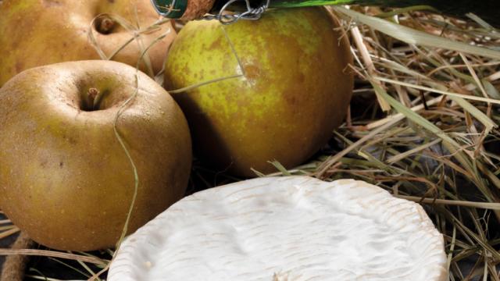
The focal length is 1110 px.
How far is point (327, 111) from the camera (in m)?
0.440
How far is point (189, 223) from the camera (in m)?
0.351
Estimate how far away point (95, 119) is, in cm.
39.4
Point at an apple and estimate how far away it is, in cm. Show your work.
Location: (263, 89)
Edges: (180, 106), (351, 61)
Size in the image = sqrt((351 - 180)**2 + (106 - 61)**2) = 177 px
Actual size ~ 6.9 cm
Distance = focal length * actual size / size in the image = 1110 * 6.9 / 177 = 43.3 cm
